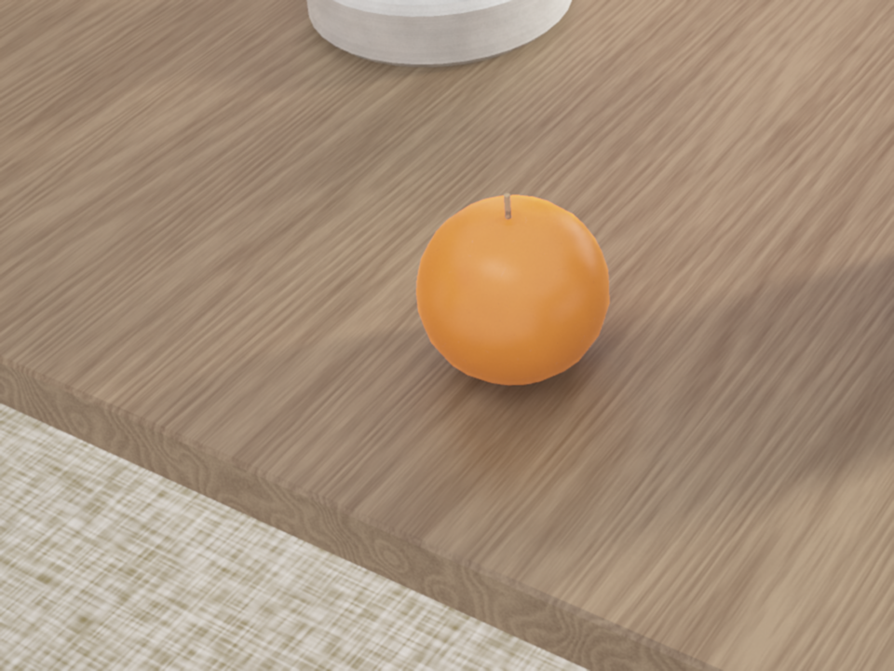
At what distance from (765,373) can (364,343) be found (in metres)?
0.162

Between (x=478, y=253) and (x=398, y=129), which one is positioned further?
(x=398, y=129)

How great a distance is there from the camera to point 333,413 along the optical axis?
2.232 feet

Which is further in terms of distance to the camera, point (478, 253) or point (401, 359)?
point (401, 359)

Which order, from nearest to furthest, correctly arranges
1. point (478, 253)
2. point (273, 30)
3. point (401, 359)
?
point (478, 253) → point (401, 359) → point (273, 30)

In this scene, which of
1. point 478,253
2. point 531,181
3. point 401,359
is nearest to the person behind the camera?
point 478,253

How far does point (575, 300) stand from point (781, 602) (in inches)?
5.32

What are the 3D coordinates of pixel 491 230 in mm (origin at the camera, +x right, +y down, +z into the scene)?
(17, -39, 650)

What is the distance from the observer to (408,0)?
86.4cm

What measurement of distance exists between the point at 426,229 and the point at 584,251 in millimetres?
133

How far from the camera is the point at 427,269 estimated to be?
661 mm

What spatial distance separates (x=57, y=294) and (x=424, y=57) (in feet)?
0.759

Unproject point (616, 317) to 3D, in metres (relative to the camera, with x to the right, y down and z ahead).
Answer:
(0.070, -0.007, 0.714)

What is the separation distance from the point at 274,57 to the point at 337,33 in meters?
0.037

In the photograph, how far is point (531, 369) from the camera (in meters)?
0.656

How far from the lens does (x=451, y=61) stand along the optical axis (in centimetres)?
87.4

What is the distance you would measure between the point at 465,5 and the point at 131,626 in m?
1.001

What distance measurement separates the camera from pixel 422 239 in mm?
766

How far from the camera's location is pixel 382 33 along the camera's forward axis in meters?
0.870

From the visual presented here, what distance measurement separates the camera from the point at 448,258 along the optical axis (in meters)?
0.652

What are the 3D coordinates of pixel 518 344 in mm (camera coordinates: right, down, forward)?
(26, 3, 646)

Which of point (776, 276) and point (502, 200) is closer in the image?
point (502, 200)

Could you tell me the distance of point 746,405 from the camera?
666 millimetres
